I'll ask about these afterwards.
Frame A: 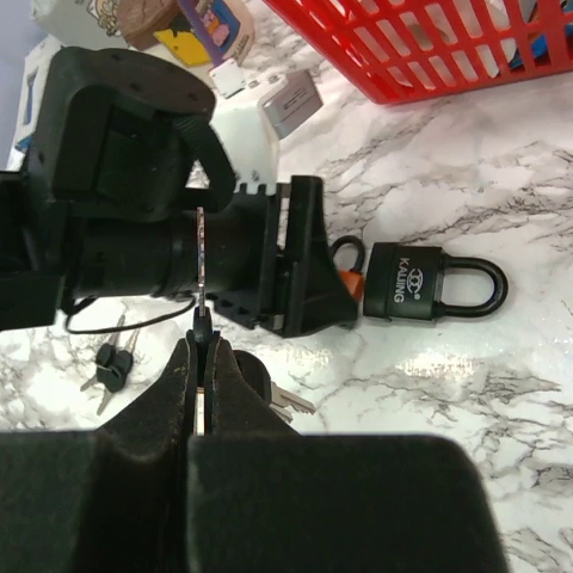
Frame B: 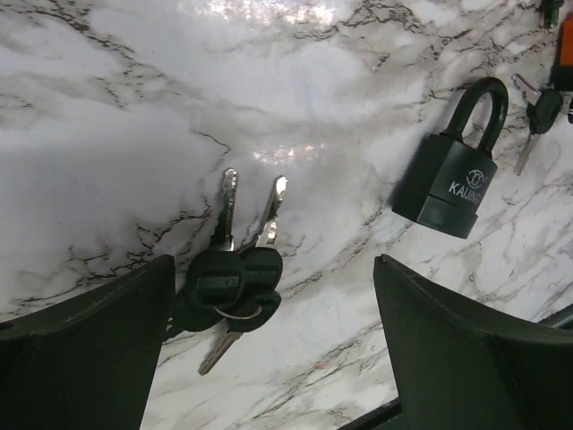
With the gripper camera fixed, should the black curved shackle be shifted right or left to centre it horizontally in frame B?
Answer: Left.
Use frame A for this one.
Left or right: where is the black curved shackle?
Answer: Right.
